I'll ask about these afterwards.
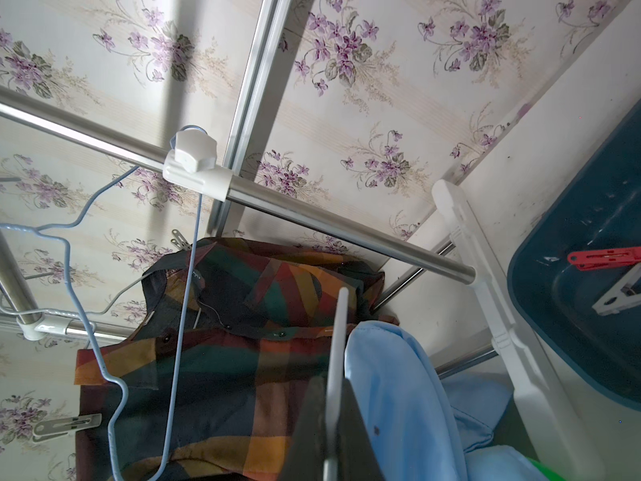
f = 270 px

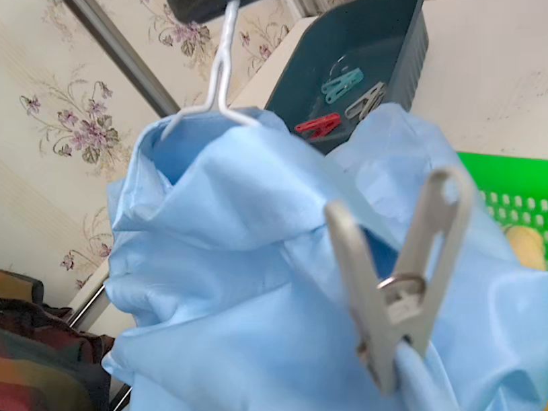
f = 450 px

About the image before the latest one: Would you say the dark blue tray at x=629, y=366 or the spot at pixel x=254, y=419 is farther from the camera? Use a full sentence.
Of the two, the dark blue tray at x=629, y=366 and the spot at pixel x=254, y=419, the farther is the spot at pixel x=254, y=419.
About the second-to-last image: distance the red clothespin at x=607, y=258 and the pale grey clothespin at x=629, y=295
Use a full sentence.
The estimated distance from the pale grey clothespin at x=629, y=295 to the red clothespin at x=607, y=258 is 3.6 cm.
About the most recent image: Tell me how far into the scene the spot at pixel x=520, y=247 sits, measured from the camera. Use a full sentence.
The spot at pixel x=520, y=247 is at a depth of 24.3 cm.
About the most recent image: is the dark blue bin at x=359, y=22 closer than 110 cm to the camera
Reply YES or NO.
YES
